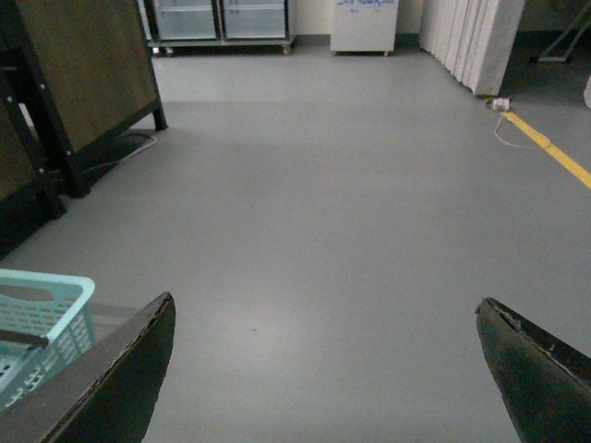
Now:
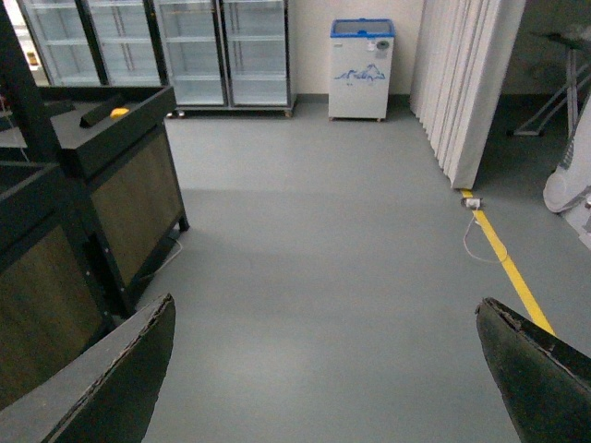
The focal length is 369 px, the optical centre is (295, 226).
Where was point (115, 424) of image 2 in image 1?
on the gripper
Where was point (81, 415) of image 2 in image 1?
on the gripper
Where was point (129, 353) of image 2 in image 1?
on the gripper
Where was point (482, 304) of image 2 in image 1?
on the gripper
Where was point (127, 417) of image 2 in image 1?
on the gripper
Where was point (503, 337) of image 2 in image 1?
on the gripper
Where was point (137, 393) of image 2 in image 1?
on the gripper
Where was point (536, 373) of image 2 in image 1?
on the gripper
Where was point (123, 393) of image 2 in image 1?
on the gripper
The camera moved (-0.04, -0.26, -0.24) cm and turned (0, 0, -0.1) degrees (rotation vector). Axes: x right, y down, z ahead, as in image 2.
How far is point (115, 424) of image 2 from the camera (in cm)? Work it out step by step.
Match in image 1: it moves with the camera, so can't triangulate
Depth ≈ 7.3 cm
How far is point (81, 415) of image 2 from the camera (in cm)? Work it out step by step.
Match in image 1: it moves with the camera, so can't triangulate
Depth ≈ 6.3 cm
